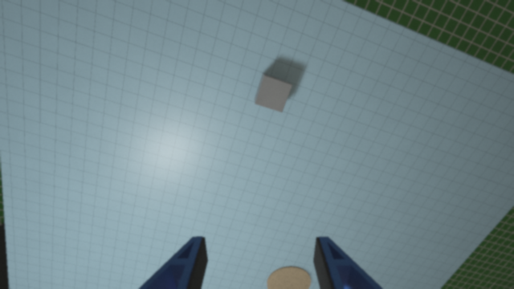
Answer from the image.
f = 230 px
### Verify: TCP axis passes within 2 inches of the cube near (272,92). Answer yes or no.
yes

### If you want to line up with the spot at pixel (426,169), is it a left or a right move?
right

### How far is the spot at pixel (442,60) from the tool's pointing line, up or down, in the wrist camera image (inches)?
2.7 up

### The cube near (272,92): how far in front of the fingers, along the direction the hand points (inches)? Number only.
9.6

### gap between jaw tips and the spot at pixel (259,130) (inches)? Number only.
11.3

